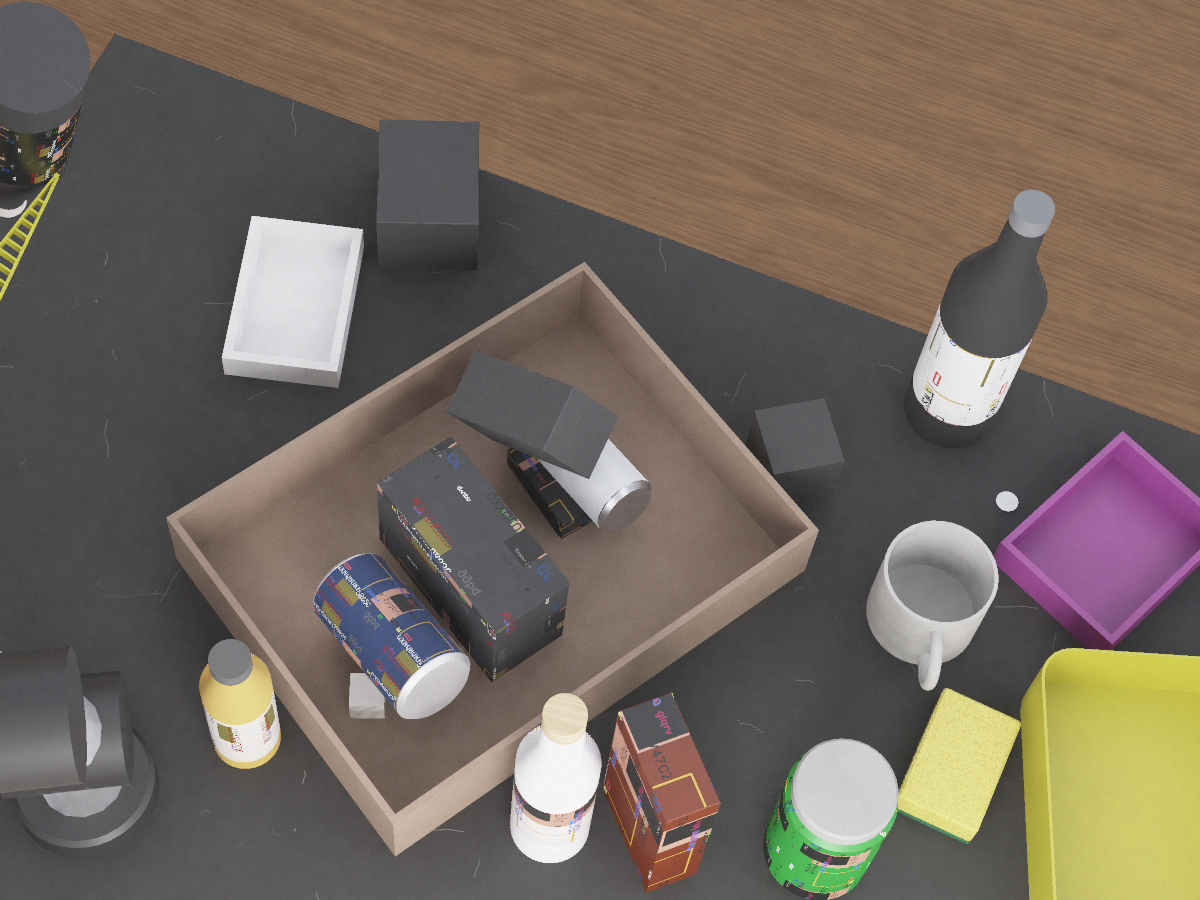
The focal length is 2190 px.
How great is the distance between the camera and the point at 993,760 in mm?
1661

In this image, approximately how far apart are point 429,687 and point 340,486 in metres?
0.228

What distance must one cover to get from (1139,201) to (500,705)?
1.658 metres

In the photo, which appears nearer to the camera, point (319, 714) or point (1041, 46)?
point (319, 714)

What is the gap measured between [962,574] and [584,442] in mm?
326

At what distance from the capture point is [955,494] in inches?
70.91

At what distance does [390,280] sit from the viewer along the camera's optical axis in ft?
6.109

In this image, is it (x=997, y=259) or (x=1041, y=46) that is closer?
(x=997, y=259)

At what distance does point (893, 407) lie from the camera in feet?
6.023

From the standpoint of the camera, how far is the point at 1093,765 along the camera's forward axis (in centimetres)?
169.5

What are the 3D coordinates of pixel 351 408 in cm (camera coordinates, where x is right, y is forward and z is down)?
(-19.5, 171.7, -3.3)

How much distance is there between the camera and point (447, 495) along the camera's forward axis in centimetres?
165.8

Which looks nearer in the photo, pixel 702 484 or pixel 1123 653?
pixel 1123 653

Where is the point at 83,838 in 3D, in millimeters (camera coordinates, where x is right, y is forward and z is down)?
(-374, 1584, 281)

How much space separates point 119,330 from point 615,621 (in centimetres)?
48.4

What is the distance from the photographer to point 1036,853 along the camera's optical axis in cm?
163.3

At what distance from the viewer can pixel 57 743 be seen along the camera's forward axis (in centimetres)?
122.6
